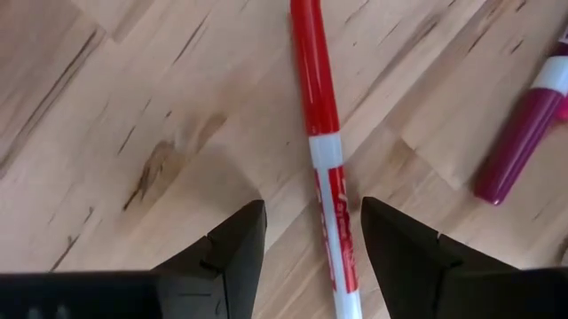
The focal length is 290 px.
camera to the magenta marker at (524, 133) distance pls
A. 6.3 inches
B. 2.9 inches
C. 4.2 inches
C
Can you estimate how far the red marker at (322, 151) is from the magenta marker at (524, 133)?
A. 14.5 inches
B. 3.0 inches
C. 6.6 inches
B
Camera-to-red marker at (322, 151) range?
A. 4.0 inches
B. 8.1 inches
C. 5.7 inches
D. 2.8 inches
A
